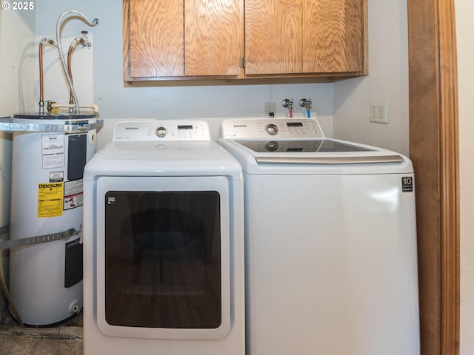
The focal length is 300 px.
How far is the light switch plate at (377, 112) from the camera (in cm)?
155.9
